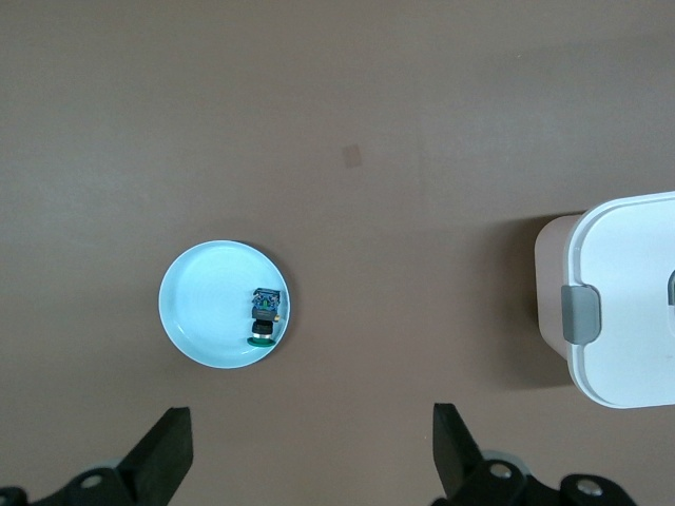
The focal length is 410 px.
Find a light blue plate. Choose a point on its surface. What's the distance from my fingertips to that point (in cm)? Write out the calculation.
Where the fingertips would meet: pixel (315, 412), depth ≈ 16.4 cm
Light blue plate: pixel (207, 289), depth ≈ 58.9 cm
Ahead = object depth - fingertip depth = 58.9 - 16.4 = 42.5 cm
Right of the fingertips ≈ -18.2 cm
Down from the fingertips ≈ -1.6 cm
Distance = √(ahead² + right² + down²) = √(42.5² + (-18.2)² + (-1.6)²) = 46.3 cm
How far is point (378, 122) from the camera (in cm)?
56.4
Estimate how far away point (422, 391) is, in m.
0.610
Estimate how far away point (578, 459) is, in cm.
62.4
